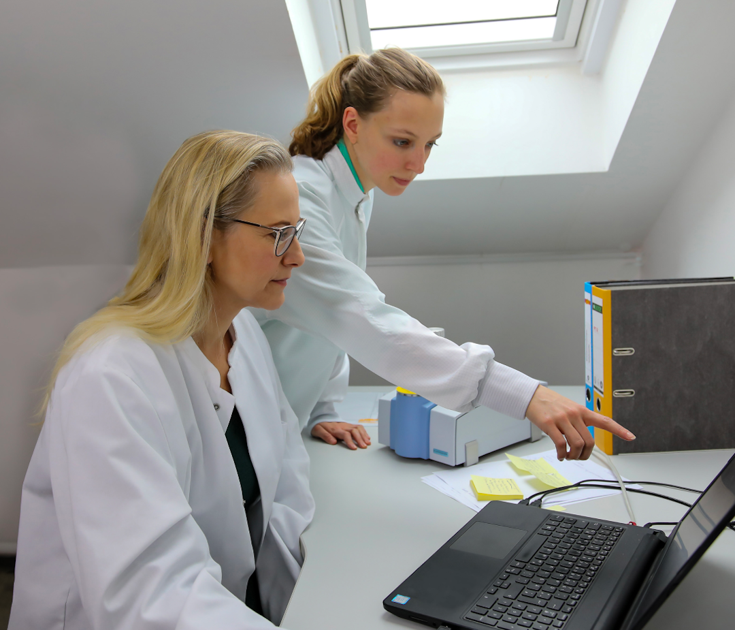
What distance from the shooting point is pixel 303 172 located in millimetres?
1221

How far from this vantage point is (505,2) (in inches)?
73.0

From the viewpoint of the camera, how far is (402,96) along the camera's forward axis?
1170 millimetres

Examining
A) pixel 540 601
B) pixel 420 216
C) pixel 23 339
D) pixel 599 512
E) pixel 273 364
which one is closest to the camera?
pixel 540 601

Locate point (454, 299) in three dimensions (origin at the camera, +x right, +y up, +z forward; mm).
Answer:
(347, 62, 2314)

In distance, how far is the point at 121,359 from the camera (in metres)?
0.72

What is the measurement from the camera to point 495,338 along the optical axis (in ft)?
7.64

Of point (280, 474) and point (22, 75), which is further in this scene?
point (22, 75)

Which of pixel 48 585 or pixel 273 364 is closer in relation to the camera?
pixel 48 585

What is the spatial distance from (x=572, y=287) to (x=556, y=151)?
607 millimetres

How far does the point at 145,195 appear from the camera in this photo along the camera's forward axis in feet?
5.72

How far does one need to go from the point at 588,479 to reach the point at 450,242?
1270mm

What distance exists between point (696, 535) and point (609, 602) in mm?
123

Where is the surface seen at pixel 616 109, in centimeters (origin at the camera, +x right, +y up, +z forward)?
(73, 60, 171)

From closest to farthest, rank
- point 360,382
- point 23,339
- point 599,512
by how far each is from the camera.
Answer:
1. point 599,512
2. point 23,339
3. point 360,382

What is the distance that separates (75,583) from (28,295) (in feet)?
3.52

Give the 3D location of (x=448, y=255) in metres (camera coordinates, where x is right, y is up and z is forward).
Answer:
(0.32, 0.24, 2.31)

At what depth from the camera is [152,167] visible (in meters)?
1.69

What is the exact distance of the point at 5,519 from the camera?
1771 millimetres

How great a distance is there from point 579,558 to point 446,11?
1.71 meters

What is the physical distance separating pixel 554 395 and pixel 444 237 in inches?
53.3

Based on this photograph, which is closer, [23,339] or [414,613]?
[414,613]

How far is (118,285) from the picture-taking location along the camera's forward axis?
1.76m
